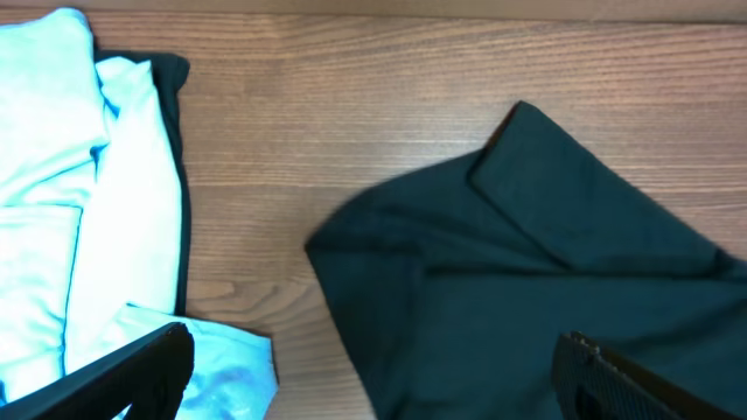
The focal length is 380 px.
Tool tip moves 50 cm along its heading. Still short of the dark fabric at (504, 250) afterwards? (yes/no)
No.
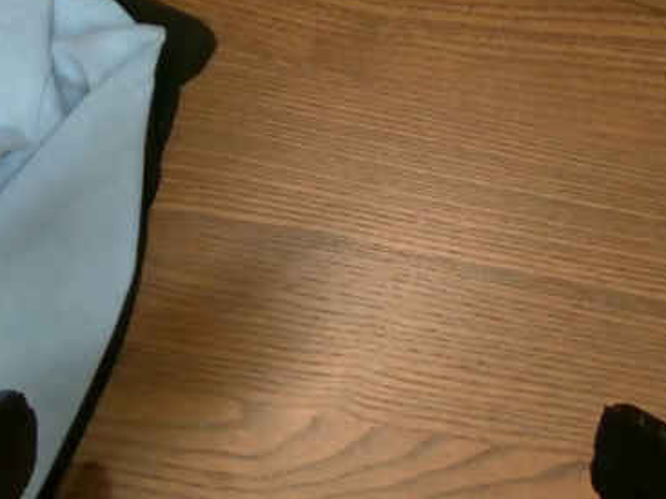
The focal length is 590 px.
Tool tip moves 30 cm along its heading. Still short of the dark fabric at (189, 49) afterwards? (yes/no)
No.
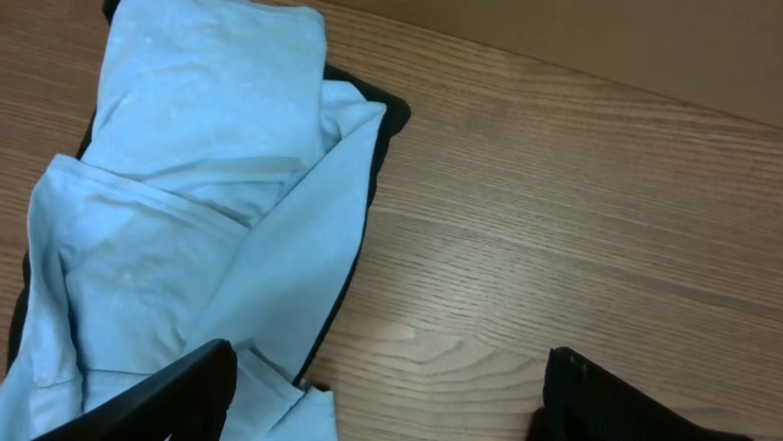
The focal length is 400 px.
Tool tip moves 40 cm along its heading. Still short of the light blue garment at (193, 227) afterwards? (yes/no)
No.
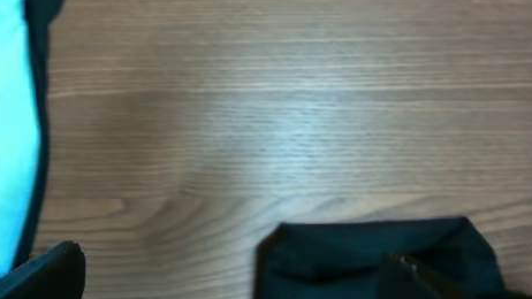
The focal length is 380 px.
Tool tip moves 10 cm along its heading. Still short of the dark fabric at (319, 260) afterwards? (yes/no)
Yes.
